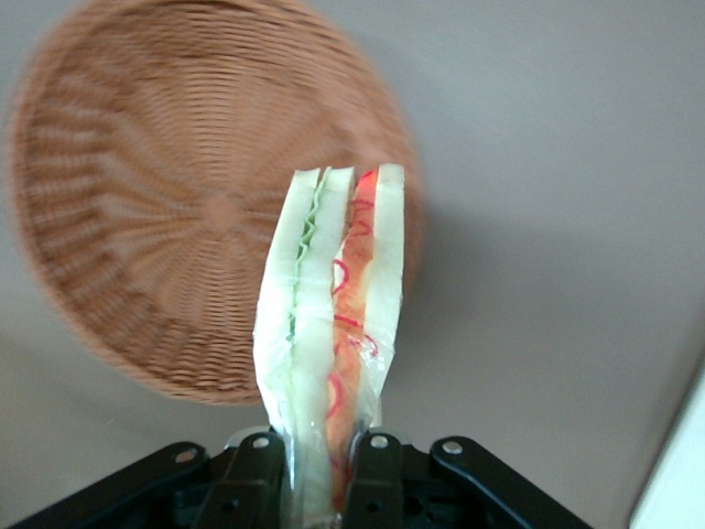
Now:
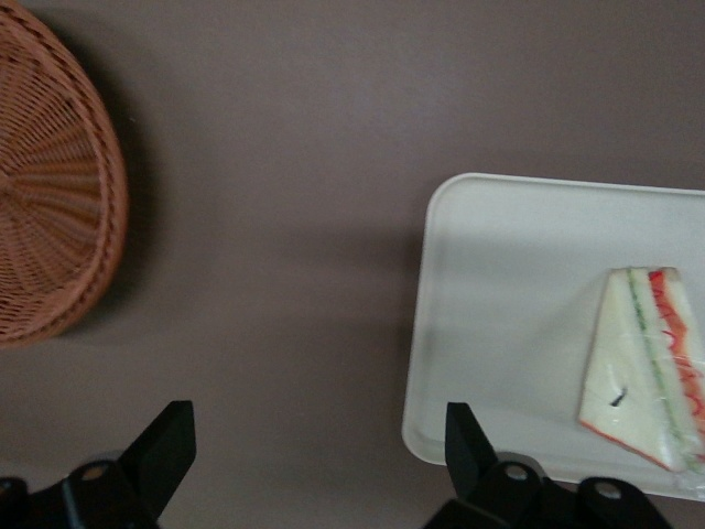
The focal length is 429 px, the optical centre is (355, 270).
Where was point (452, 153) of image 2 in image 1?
out of view
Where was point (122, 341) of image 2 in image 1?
hidden
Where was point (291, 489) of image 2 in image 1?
out of view
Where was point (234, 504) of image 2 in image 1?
out of view
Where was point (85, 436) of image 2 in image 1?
hidden
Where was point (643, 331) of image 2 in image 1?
out of view
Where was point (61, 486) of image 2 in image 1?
on the gripper
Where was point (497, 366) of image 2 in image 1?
out of view
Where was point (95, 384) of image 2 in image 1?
hidden
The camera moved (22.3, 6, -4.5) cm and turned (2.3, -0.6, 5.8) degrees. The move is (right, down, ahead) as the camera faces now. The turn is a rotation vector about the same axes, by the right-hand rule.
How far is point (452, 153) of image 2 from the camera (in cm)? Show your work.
Same point in image 1: out of view, so can't triangulate
Depth by eye ≈ 34.2 cm
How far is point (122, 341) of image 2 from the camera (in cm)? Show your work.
Same point in image 1: hidden, so can't triangulate
Depth by eye ≈ 42.1 cm
